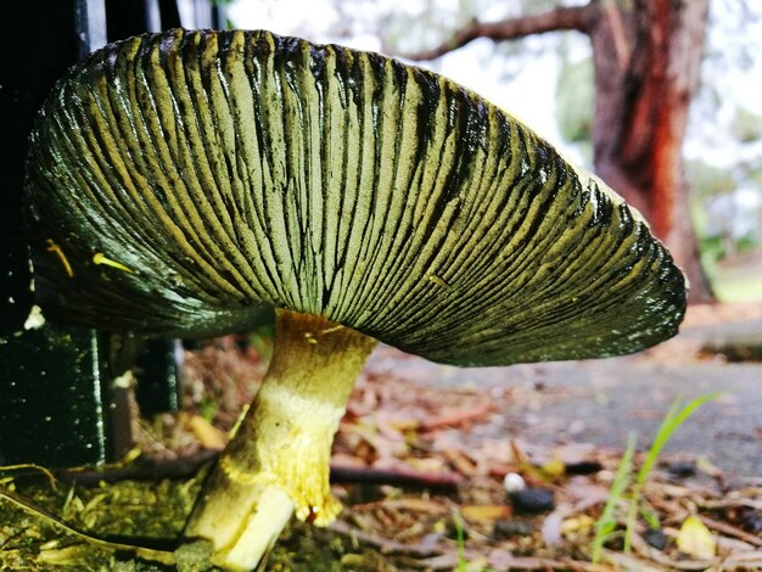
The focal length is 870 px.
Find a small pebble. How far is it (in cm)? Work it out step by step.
Position in the image: (532, 500)
Edges: (510, 499), (554, 503)
Size in pixels = √((554 − 510)² + (503 − 499)²) = 44 px
Real size ≈ 1.5 cm
Depth = focal length × real size ÷ size in pixels = 870 × 1.5 ÷ 44 = 29.7 cm
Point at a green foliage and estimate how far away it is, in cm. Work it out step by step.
Position in the image: (640, 477)
Edges: (593, 561), (709, 393)
Size in pixels = √((709 − 593)² + (561 − 393)²) = 204 px
Real size ≈ 6.5 cm
Depth = focal length × real size ÷ size in pixels = 870 × 6.5 ÷ 204 = 27.7 cm
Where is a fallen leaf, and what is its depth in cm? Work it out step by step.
Position in the image: (485, 512)
Edges: (460, 512), (510, 511)
Size in pixels = √((510 − 460)² + (512 − 511)²) = 50 px
Real size ≈ 1.7 cm
Depth = focal length × real size ÷ size in pixels = 870 × 1.7 ÷ 50 = 29.6 cm
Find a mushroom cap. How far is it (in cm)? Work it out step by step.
Position in the image: (329, 206)
Edges: (32, 147), (679, 274)
Size in pixels = √((679 − 32)² + (274 − 147)²) = 659 px
Real size ≈ 15.2 cm
Depth = focal length × real size ÷ size in pixels = 870 × 15.2 ÷ 659 = 20.1 cm
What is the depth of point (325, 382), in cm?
23.5
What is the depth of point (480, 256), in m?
0.204
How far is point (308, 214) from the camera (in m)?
0.200
